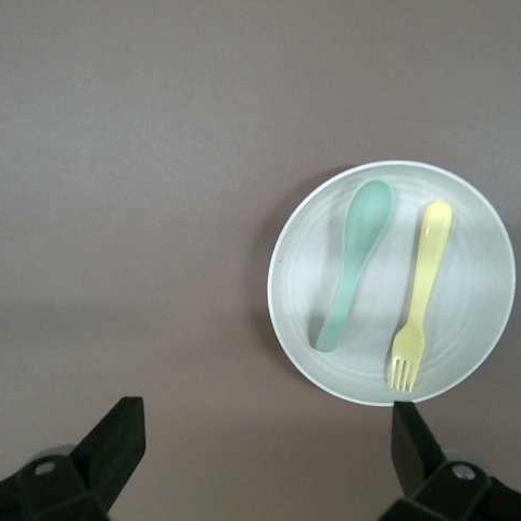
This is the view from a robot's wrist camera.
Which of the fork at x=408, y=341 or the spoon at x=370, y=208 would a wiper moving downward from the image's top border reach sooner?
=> the spoon
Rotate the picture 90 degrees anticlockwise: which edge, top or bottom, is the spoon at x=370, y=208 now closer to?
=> top
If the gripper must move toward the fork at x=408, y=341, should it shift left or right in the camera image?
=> right
